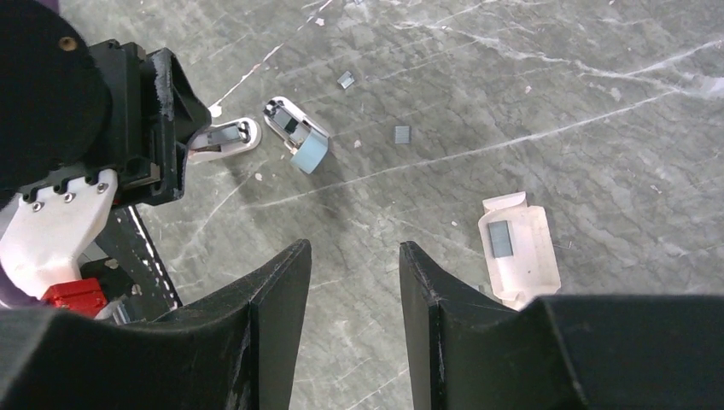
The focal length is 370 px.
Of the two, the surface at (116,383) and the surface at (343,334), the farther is the surface at (343,334).
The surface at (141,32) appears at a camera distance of 37.6 centimetres.
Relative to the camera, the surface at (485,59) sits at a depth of 27.0 centimetres.
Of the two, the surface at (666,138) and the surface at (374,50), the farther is the surface at (374,50).
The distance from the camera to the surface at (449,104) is 27.7 centimetres.
